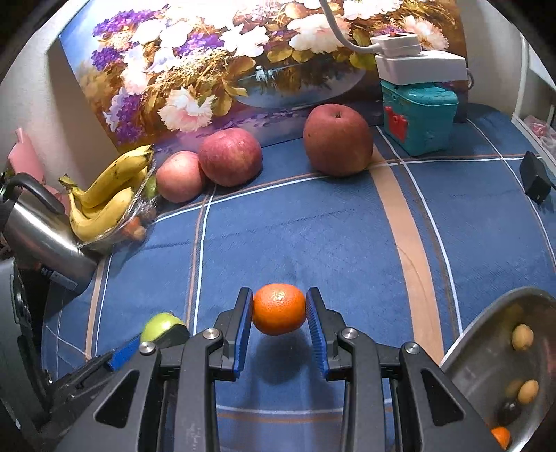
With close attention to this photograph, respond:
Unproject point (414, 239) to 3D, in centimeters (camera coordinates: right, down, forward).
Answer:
(12.0, 0.1, 15.9)

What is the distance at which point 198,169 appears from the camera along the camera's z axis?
248 millimetres

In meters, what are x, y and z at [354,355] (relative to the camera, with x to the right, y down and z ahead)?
(0.027, 0.040, 0.063)

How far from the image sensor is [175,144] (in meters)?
0.27

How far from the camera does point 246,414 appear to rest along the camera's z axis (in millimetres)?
128

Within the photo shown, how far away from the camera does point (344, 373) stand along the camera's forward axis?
62 mm

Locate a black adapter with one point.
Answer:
(535, 179)

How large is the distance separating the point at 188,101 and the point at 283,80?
0.13 meters

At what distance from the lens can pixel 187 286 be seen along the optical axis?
20.4 centimetres

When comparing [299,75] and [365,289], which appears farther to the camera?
[299,75]

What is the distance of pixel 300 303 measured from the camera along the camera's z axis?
0.12m

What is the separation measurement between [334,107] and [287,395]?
0.26 metres

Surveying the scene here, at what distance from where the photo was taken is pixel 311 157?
20.6 cm

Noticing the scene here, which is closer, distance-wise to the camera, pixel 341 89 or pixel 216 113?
pixel 341 89

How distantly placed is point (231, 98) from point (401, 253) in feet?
0.85

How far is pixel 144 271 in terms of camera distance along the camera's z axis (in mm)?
234

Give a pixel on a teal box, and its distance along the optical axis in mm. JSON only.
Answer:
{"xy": [419, 116], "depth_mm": 157}

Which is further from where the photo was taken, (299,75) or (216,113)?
(216,113)

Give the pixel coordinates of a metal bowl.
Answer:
(487, 323)

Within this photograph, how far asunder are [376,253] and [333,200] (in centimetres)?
6.8

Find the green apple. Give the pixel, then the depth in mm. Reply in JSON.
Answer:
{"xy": [158, 327], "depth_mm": 140}
